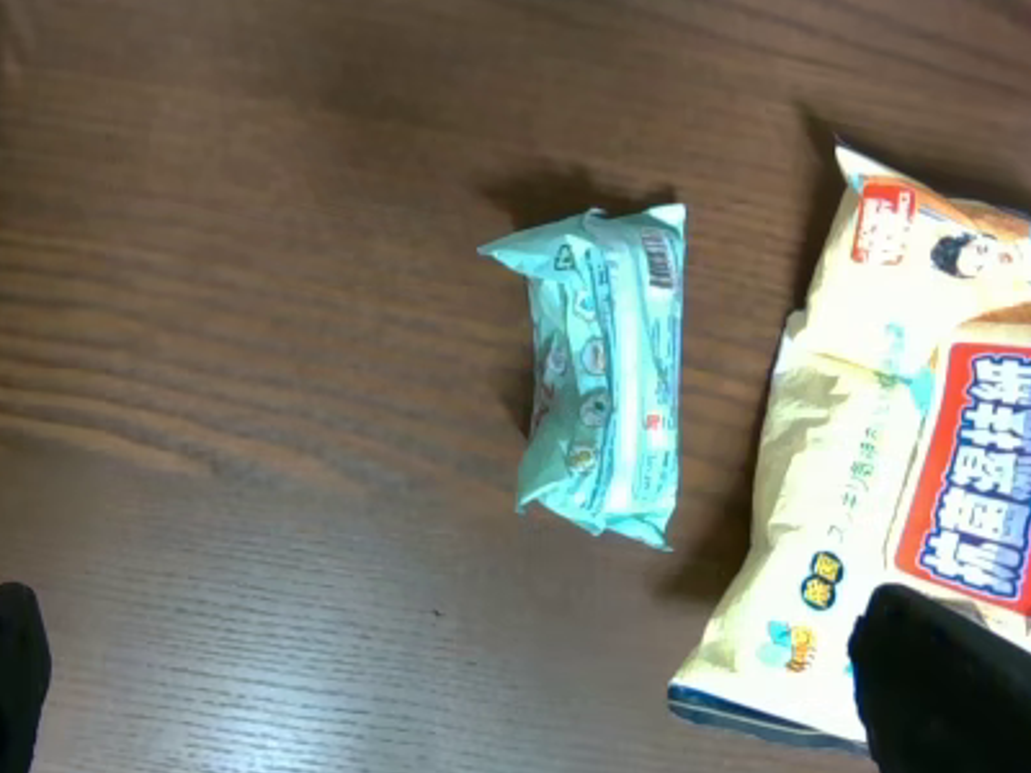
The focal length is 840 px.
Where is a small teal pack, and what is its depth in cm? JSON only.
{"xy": [599, 261], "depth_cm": 28.1}
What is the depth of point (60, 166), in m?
0.32
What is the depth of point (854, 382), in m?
0.30
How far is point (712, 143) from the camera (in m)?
0.33
